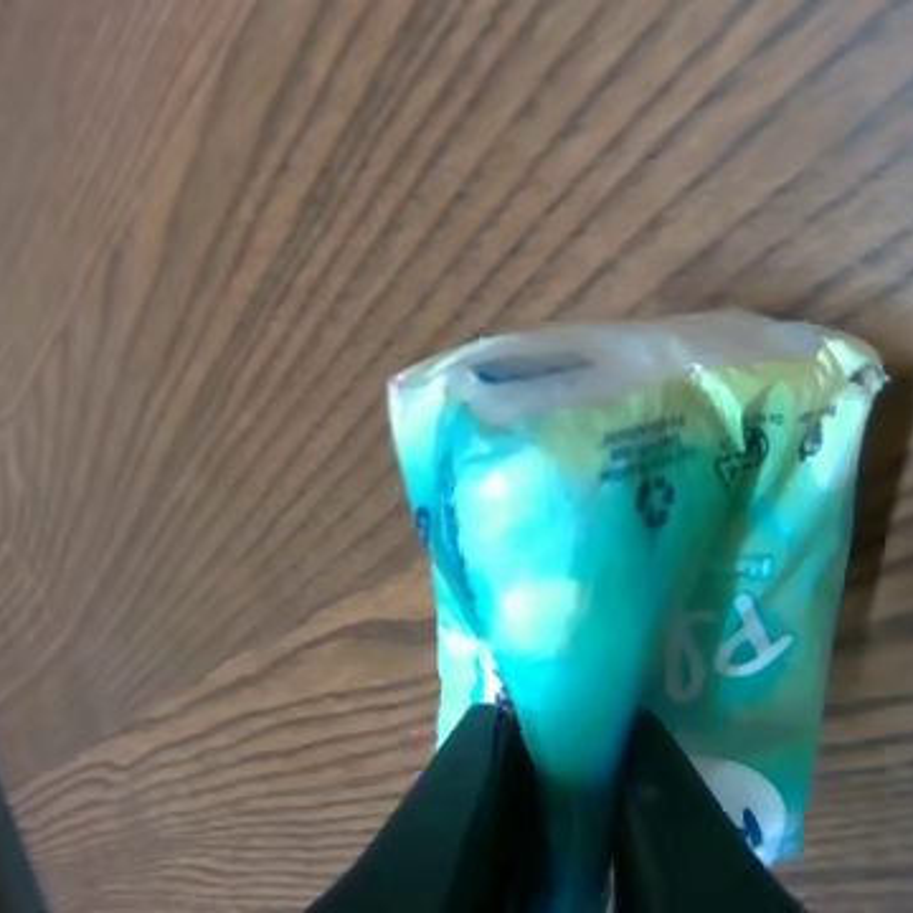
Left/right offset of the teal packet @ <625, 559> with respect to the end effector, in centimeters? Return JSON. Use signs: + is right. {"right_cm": 0.7}
